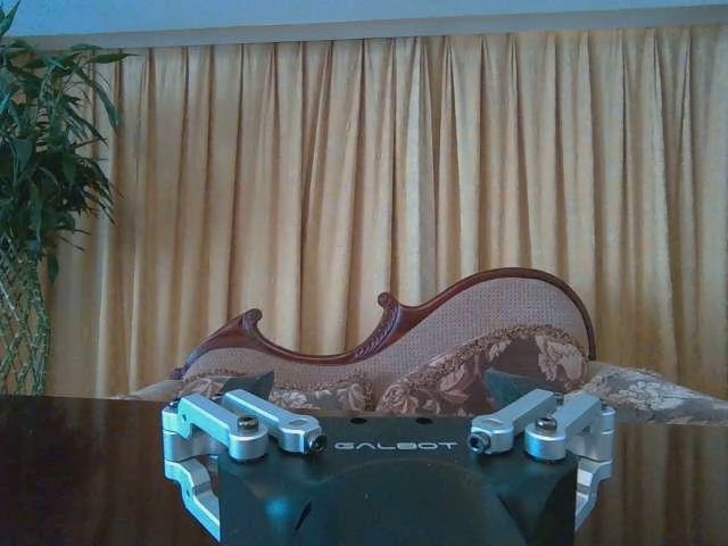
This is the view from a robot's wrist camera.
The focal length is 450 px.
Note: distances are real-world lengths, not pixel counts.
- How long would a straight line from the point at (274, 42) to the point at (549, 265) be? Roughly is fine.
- 1.9 m.
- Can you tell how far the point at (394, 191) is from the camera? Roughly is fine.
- 2.4 m.
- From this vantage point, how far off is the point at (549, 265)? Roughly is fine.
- 2.3 m.
